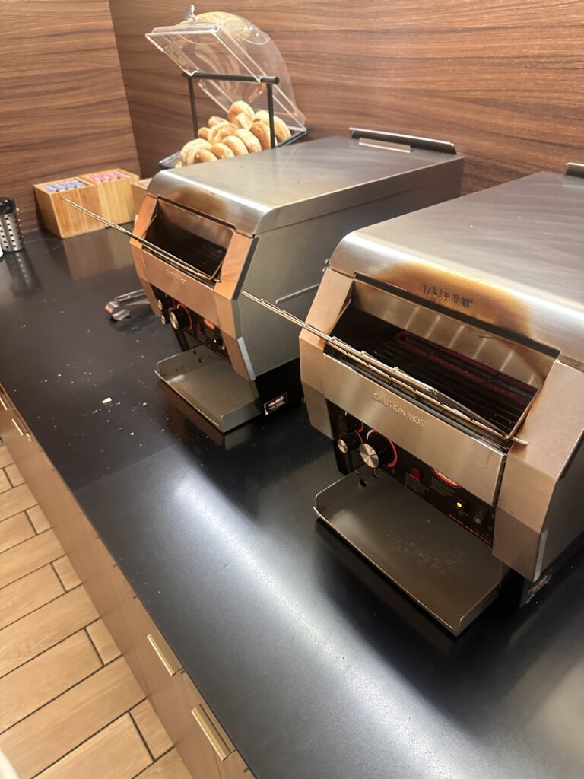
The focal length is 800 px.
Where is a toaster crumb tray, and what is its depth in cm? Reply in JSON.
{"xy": [413, 547], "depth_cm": 100.1}
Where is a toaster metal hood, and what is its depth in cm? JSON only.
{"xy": [298, 182], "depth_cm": 114.4}
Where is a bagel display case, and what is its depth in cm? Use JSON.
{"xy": [232, 74], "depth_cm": 155.8}
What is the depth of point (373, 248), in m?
0.925
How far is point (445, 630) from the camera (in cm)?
93.5
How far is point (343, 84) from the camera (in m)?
1.458
